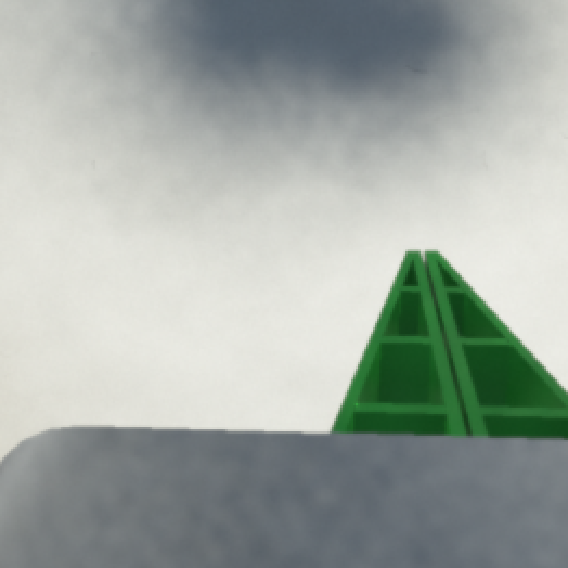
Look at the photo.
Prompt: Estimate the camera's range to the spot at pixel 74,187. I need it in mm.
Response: Depth: 212 mm.

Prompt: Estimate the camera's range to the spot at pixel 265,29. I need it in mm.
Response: Depth: 189 mm.

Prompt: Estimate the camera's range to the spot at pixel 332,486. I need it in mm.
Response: Depth: 59 mm.

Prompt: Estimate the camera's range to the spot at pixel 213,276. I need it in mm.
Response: Depth: 223 mm.

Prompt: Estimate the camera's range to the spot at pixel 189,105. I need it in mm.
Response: Depth: 200 mm.

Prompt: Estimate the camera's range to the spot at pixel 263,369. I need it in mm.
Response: Depth: 237 mm.

